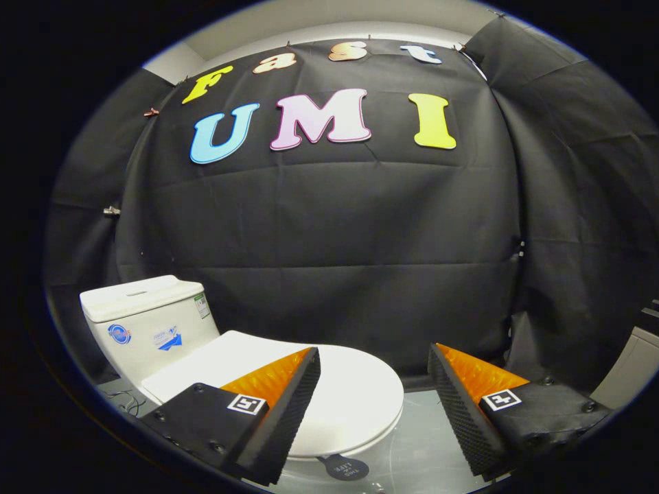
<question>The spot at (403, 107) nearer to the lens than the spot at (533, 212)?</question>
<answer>No.</answer>
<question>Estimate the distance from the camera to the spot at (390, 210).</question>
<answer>Approx. 27 inches.</answer>
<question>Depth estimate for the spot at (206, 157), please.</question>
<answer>Approx. 30 inches.</answer>
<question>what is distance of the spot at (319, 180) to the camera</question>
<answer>Approx. 28 inches.</answer>
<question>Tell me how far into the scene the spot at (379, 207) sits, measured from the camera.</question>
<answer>Approx. 27 inches.</answer>
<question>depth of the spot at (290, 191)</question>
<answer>Approx. 29 inches.</answer>
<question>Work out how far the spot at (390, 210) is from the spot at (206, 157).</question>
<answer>Approx. 31 inches.</answer>
